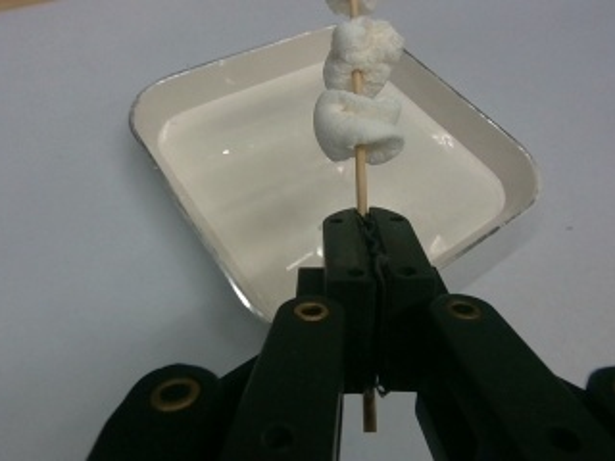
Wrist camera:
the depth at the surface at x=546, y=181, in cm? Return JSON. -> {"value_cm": 21.1}
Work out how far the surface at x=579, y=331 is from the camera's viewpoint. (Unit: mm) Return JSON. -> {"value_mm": 166}
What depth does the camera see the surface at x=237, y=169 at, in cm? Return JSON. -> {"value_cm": 19.8}
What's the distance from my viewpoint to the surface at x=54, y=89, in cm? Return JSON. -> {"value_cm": 22.2}
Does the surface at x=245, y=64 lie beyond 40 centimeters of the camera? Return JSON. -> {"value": false}
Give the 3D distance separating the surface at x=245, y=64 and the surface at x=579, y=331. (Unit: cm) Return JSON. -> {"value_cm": 20.2}
